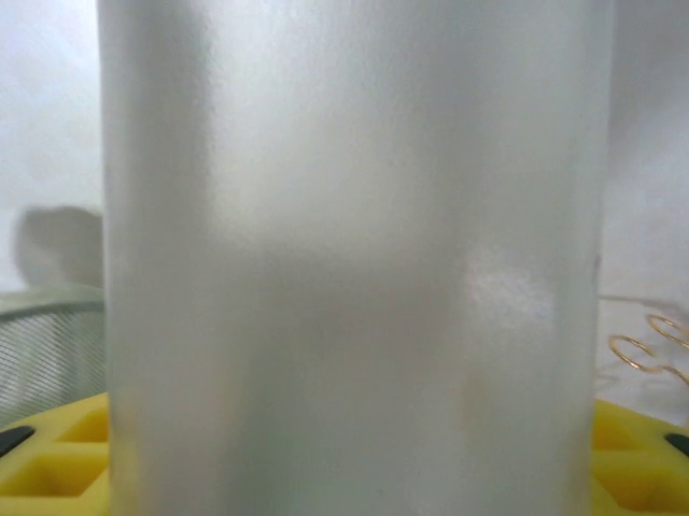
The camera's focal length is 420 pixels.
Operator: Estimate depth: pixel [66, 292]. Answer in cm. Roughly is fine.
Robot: 29
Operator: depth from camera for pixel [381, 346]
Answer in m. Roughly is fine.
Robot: 0.05
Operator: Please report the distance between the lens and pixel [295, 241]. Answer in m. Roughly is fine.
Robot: 0.05
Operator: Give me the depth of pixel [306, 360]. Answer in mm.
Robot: 54
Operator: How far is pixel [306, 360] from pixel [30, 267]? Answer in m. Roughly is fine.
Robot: 0.42
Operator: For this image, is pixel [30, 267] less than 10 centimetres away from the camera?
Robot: no
